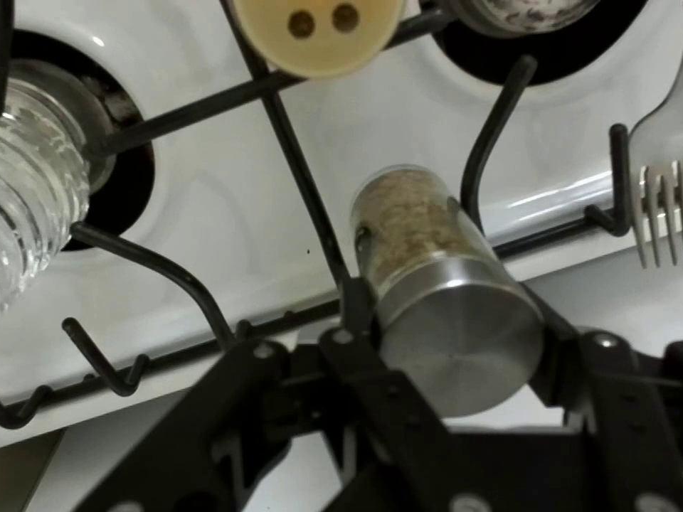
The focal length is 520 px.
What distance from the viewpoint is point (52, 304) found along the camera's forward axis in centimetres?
26.8

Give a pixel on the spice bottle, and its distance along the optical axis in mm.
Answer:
(407, 220), 169 mm

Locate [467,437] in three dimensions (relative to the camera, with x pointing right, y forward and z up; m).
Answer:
(0.022, 0.090, -0.031)

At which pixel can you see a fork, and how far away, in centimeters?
[667,141], 20.2 centimeters

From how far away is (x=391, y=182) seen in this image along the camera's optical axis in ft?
0.662

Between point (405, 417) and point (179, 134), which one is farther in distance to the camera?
point (179, 134)

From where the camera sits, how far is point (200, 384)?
105 mm

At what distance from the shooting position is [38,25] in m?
0.207

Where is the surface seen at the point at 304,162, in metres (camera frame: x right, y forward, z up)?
(-0.014, 0.198, 0.036)

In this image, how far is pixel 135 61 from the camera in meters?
0.217

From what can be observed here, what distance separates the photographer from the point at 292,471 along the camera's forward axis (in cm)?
28.0

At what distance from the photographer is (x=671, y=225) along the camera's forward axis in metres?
0.213

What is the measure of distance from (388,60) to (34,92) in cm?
14.3

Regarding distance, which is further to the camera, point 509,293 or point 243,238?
point 243,238

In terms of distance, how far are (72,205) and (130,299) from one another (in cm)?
7.8

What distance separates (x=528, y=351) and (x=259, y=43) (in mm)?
103

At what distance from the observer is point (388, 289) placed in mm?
142

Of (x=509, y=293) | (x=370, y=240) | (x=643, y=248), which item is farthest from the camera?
(x=643, y=248)

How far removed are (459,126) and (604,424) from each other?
0.566 feet
